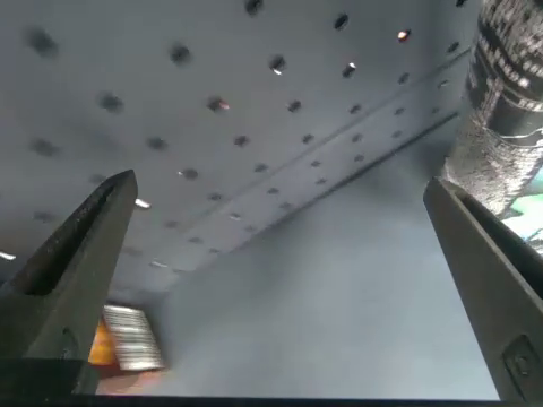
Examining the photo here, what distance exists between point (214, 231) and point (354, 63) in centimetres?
10.9

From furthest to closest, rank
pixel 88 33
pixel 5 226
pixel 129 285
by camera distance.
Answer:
pixel 129 285 > pixel 5 226 > pixel 88 33

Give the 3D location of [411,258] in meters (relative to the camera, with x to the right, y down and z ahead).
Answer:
(0.077, 0.030, 0.207)

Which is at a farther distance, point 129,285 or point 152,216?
point 129,285

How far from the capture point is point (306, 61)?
0.133 metres

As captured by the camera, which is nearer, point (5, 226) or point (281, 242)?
point (5, 226)

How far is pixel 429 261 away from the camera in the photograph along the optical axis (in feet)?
0.669

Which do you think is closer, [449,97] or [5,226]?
[5,226]

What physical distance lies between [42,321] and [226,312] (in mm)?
157

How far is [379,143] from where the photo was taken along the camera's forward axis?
0.212 metres

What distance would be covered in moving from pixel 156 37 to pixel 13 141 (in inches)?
1.99

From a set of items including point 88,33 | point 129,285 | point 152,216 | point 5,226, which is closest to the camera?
point 88,33

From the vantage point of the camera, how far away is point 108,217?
0.336ft

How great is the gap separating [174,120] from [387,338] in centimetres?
15.2

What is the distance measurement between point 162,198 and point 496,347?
0.126m

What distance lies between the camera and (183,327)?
0.223 m

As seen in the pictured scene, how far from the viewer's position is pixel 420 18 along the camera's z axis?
0.475ft

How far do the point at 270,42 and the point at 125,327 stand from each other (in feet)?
0.557

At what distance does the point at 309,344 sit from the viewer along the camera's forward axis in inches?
7.96

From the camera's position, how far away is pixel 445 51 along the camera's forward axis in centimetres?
17.0

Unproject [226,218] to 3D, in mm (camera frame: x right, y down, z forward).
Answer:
(-24, 8, 197)

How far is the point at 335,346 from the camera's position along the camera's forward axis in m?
0.199

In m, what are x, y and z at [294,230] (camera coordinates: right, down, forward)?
(0.014, 0.017, 0.229)
